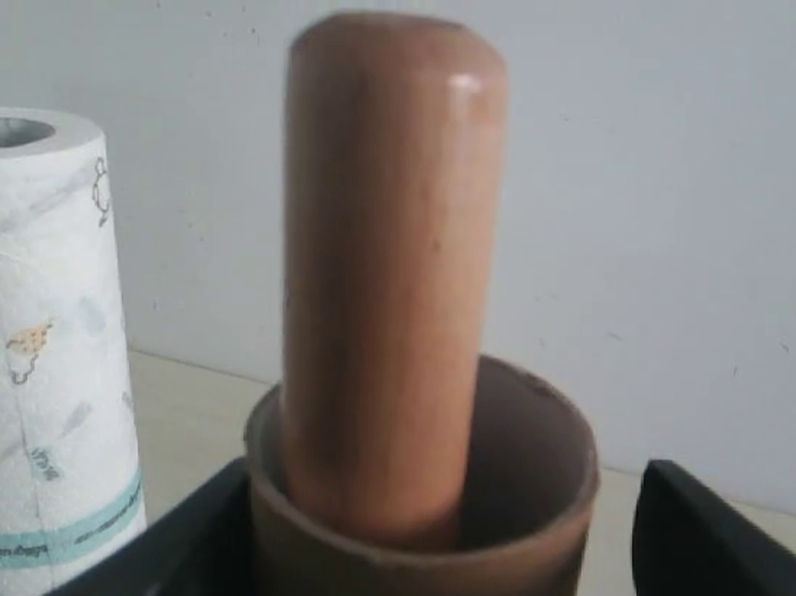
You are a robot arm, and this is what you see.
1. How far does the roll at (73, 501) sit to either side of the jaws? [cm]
left by 16.9
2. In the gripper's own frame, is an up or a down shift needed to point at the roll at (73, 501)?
down
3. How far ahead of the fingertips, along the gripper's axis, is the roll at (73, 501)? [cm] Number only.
17.1
